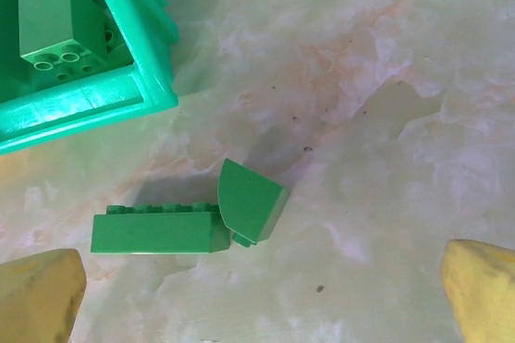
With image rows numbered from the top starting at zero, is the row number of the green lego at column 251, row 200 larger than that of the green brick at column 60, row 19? Yes
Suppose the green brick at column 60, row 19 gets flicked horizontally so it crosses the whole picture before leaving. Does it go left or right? Right
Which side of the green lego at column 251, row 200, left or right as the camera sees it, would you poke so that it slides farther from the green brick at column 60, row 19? Left
